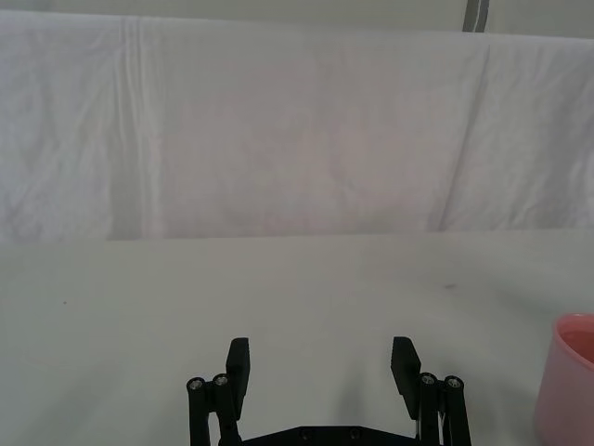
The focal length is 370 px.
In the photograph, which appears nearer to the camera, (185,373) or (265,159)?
(185,373)

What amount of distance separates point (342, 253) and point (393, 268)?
0.076 metres

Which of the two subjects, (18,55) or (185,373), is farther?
(18,55)

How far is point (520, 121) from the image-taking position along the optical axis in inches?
23.73

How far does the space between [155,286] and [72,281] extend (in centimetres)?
10.6

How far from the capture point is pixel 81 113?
1.668 feet

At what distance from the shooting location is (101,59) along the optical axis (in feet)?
1.581

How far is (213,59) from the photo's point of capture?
1.632 feet

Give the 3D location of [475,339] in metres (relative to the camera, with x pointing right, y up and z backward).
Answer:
(0.184, -0.122, -0.384)

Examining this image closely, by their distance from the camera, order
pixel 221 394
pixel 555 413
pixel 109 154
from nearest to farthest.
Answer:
pixel 221 394
pixel 555 413
pixel 109 154

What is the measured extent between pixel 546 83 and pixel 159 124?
0.602 meters

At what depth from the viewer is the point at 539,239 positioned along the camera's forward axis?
0.605 metres

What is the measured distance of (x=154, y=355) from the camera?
35.1 cm

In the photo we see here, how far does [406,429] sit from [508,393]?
0.107 meters

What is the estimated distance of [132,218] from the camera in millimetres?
588

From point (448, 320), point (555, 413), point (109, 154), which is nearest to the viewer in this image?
point (555, 413)

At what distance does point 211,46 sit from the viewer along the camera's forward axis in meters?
0.491

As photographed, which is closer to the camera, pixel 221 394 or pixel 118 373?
pixel 221 394

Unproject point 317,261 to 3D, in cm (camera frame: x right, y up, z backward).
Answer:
(2.5, -5.3, -51.5)

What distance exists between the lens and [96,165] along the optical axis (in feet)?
1.783

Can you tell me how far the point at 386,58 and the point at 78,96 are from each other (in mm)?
433

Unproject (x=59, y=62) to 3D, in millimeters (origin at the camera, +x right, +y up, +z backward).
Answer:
(-315, 210, -477)

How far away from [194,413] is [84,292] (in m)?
0.362
